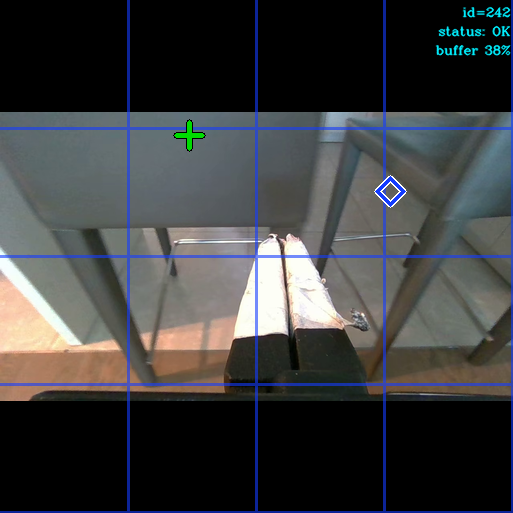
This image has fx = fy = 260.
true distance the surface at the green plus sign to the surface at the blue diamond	157 centimeters
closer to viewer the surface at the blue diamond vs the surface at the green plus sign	The surface at the green plus sign
